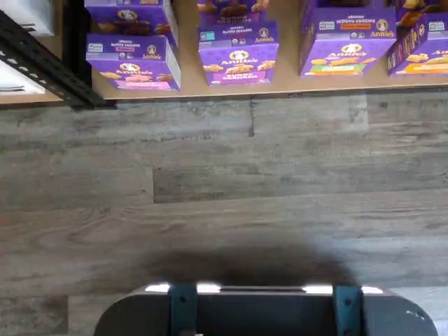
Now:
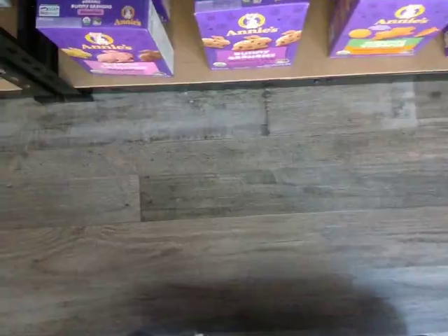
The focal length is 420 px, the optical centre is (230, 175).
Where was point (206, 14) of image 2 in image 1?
[206, 51]
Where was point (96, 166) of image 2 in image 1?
[119, 160]
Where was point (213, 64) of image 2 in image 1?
[211, 82]
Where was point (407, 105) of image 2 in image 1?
[361, 113]
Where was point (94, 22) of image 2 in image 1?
[128, 56]
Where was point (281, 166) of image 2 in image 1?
[263, 160]
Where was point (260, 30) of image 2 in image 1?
[245, 60]
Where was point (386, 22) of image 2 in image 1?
[336, 54]
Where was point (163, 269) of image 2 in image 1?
[171, 240]
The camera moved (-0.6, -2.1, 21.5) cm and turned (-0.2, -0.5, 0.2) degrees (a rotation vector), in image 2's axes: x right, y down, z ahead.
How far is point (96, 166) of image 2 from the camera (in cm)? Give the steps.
In image 1: (119, 160)
Lens distortion: small
With the camera's turn undone = (119, 160) rotated by (0.2, 0.5, -0.2) degrees = (123, 159)
Disparity in x = 123 - 96 = 27 px
Pixels from centre = 123 - 230 = -107 px
Depth = (focal length * move right - pixels from centre * move ahead) / disparity = (420 * (-0.6) - (-107) * 21.5) / 27 = (-252 - (-2300.5)) / 27 = 2048.5 / 27 = 75.9 cm
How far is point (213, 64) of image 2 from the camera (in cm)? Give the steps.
In image 1: (211, 82)
Lens distortion: small
With the camera's turn undone = (211, 82) rotated by (0.2, 0.5, -0.2) degrees = (214, 81)
Disparity in y = 81 - 64 = 17 px
Pixels from centre = 81 - 175 = -94 px
Depth = (focal length * move down - pixels from centre * move ahead) / disparity = (420 * (-2.1) - (-94) * 21.5) / 17 = (-882 - (-2021)) / 17 = 1139 / 17 = 67.0 cm
